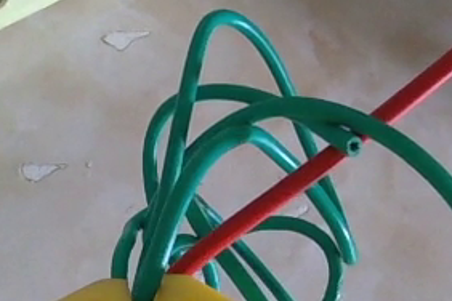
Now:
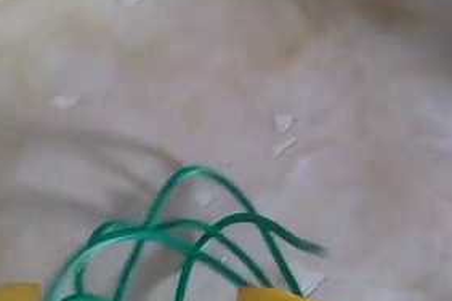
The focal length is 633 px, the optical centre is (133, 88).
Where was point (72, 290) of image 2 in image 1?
out of view
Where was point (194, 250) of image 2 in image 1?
out of view
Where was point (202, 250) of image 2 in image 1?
out of view
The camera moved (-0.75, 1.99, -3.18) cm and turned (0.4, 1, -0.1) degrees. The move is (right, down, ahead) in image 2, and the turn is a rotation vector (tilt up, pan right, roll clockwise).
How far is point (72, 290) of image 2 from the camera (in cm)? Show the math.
Match in image 1: out of view, so can't triangulate
Estimated depth ≈ 18.2 cm
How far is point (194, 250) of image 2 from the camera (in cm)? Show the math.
Match in image 1: out of view, so can't triangulate
Estimated depth ≈ 19.5 cm
